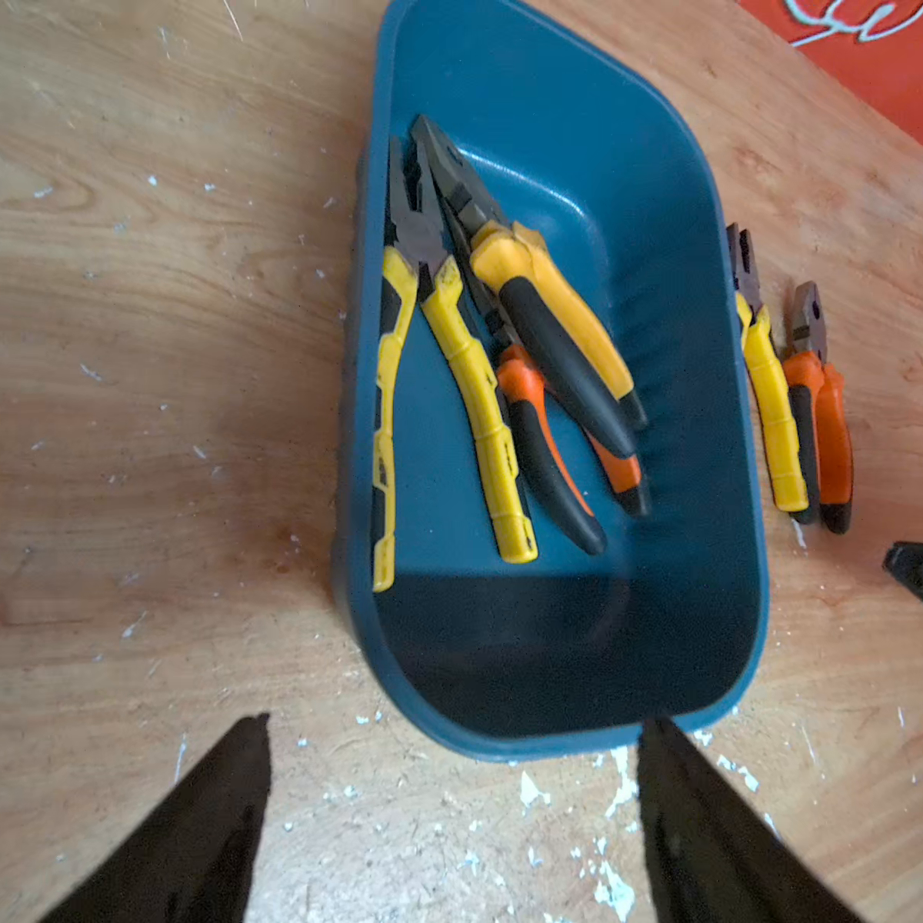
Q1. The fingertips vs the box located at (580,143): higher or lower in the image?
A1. lower

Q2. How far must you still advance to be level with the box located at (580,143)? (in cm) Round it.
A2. 22 cm

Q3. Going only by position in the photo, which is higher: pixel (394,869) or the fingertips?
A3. the fingertips

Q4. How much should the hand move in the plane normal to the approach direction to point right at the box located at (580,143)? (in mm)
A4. right: 66 mm / up: 99 mm

